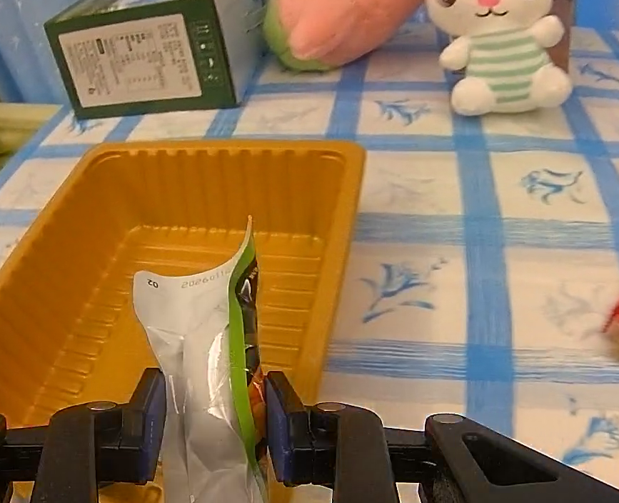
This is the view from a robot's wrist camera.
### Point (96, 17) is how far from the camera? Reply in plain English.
Point (96, 17) is at a depth of 48.4 cm.

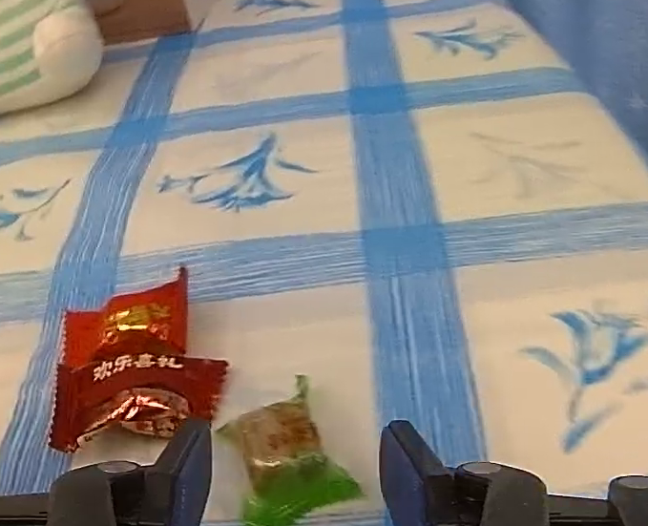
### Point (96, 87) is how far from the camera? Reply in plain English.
Point (96, 87) is at a depth of 39.2 cm.

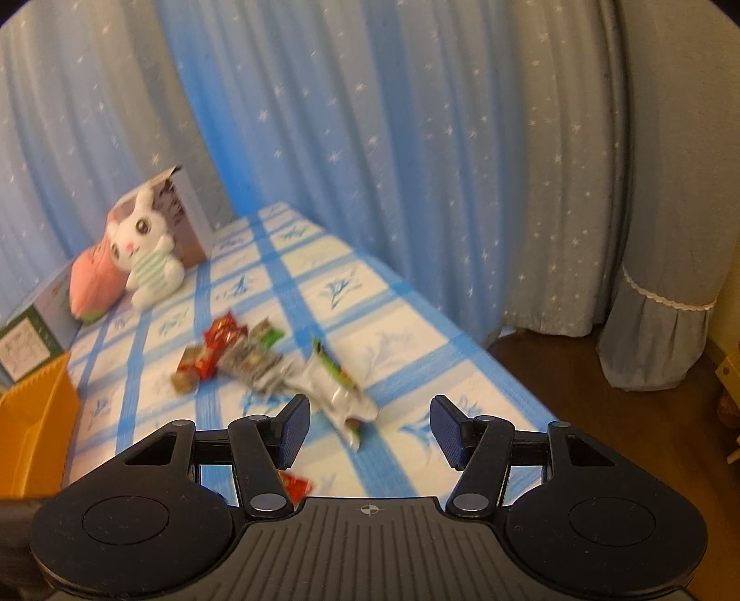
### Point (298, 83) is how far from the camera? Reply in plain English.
Point (298, 83) is at a depth of 61.7 cm.

